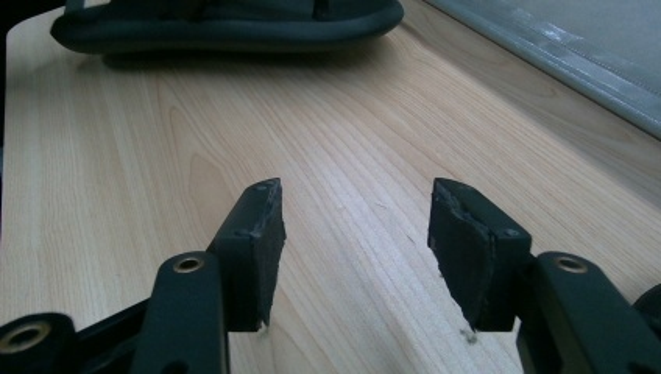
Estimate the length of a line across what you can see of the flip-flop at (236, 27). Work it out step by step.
True size ~ 27.6 cm
Edges: (53, 27), (393, 27)
Size in pixels = 393 - 53 = 340 px
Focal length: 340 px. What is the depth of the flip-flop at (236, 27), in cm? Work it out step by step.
Depth = focal length * true size / size in pixels = 340 * 27.6 / 340 = 27.6 cm
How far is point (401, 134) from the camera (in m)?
0.217
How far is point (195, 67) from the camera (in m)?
0.286
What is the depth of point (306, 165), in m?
0.212
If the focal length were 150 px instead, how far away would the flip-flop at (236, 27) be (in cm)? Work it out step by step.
Depth = focal length * true size / size in pixels = 150 * 27.6 / 340 = 12.2 cm
